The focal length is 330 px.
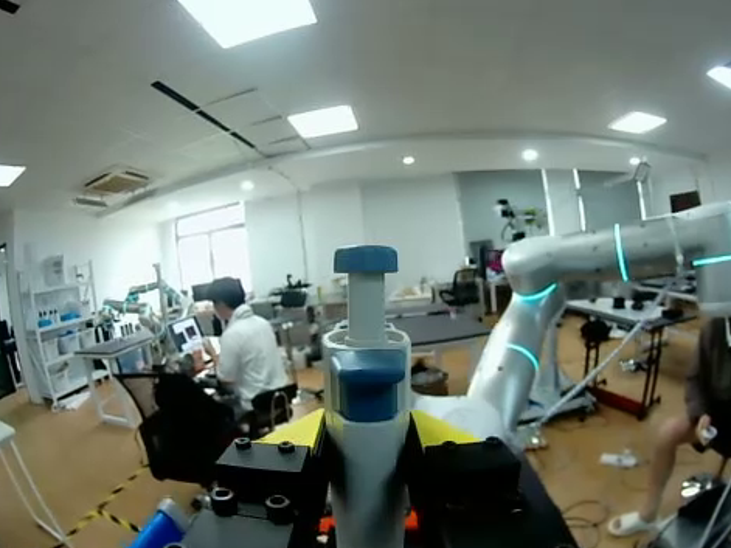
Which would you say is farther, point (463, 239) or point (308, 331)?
point (463, 239)

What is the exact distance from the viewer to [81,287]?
345.0 cm

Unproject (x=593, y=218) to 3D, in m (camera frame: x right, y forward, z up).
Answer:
(4.233, 5.016, 1.090)

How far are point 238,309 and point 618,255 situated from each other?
187.1 centimetres

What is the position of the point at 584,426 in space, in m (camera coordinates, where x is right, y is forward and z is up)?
(1.504, 1.715, -1.021)

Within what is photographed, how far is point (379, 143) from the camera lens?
3670 millimetres

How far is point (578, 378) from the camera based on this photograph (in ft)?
8.178

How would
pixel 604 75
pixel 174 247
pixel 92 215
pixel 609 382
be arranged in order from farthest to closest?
pixel 174 247 → pixel 92 215 → pixel 609 382 → pixel 604 75

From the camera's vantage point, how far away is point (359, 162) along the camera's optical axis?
420.9cm

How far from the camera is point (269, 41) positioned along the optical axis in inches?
62.55

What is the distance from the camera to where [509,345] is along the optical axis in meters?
0.496

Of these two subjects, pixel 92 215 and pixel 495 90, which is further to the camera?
pixel 92 215

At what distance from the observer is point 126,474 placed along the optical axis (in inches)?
60.44

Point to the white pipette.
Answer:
(368, 443)

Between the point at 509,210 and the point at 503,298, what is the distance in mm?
2988

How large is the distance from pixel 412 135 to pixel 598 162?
3.511 meters

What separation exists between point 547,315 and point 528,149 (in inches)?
169.79

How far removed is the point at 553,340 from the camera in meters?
2.254
